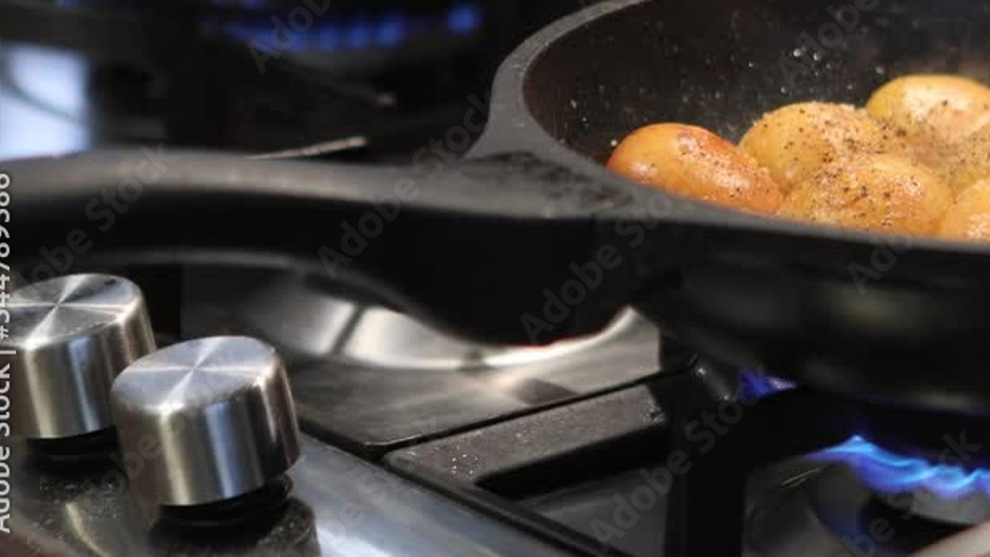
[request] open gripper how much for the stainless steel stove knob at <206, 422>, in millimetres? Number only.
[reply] 40
